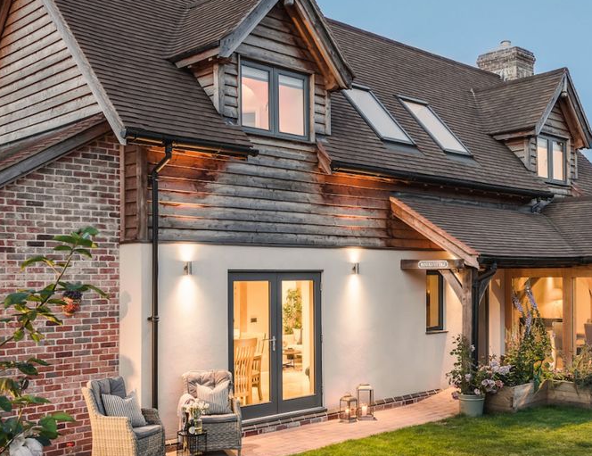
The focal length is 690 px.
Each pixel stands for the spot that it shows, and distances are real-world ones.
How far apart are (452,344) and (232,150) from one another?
686 cm

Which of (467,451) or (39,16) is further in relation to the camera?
(39,16)

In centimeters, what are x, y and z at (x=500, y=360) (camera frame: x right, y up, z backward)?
(376, -242, -1244)

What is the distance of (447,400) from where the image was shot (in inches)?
525

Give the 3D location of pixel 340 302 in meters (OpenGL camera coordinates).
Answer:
(0.78, -1.32, -12.07)

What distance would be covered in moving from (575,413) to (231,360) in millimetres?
6184

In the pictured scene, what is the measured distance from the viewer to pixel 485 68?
75.5ft

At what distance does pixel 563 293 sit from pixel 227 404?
883cm

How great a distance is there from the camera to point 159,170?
32.3 feet

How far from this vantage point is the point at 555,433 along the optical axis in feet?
34.1

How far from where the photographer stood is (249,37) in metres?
11.2

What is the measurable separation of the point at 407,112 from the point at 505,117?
363 centimetres

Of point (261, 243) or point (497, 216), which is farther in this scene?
point (497, 216)

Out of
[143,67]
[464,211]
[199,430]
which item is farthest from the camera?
[464,211]

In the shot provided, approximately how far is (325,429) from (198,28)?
7000 millimetres

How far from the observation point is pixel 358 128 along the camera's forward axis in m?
13.5

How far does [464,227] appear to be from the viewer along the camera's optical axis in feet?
43.3

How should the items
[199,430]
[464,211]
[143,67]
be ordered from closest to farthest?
[199,430], [143,67], [464,211]

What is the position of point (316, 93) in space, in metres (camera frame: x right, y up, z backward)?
(0.38, 2.36, -12.38)

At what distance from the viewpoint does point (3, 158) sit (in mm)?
10059

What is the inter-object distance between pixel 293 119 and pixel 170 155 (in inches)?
113

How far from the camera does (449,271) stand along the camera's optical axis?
1261 centimetres

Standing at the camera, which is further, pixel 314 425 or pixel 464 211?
pixel 464 211
